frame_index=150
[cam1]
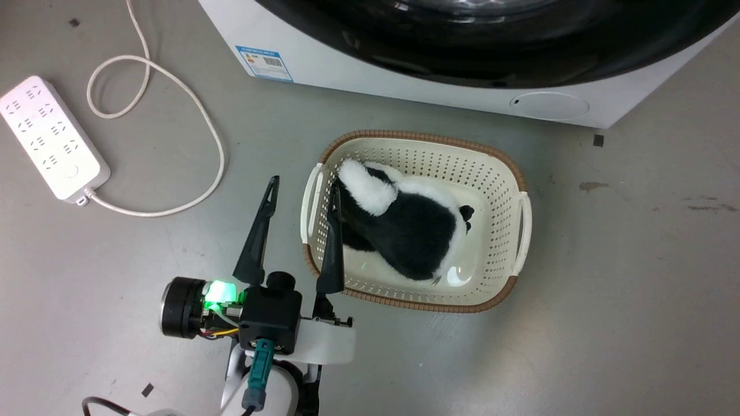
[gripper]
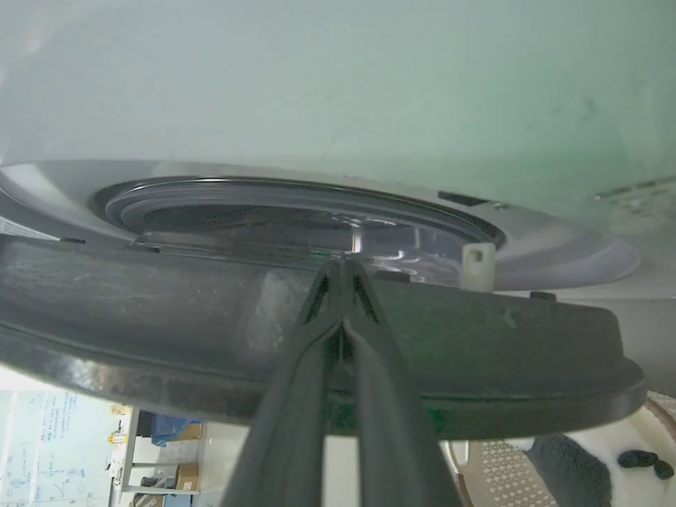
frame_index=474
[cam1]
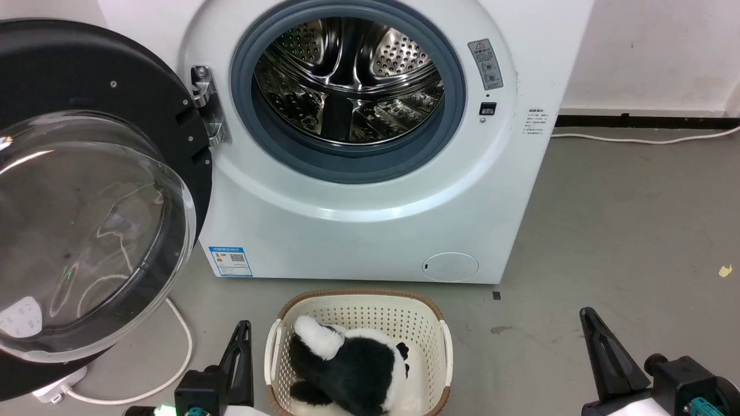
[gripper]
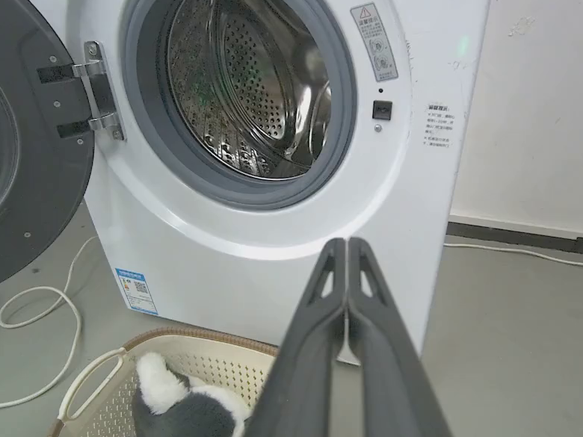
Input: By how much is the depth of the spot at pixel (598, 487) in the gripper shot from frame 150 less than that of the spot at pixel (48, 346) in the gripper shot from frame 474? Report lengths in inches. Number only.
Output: 15.5
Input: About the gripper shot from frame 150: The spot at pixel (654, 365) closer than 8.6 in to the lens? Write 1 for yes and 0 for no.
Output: 0
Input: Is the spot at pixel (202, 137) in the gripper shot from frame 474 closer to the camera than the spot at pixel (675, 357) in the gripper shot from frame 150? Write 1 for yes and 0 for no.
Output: 0
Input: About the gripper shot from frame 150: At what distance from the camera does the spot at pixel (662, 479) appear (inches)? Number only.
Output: 14.3
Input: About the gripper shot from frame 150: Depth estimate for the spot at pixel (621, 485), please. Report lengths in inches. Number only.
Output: 14.4
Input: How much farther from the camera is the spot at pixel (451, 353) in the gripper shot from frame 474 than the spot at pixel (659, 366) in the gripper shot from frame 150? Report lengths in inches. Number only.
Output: 9.4
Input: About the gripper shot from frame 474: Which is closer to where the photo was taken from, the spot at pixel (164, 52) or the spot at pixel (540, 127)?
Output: spot at pixel (164, 52)
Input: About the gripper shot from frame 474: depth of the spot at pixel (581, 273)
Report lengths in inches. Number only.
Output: 32.8
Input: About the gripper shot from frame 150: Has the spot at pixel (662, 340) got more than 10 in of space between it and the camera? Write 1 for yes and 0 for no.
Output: 1
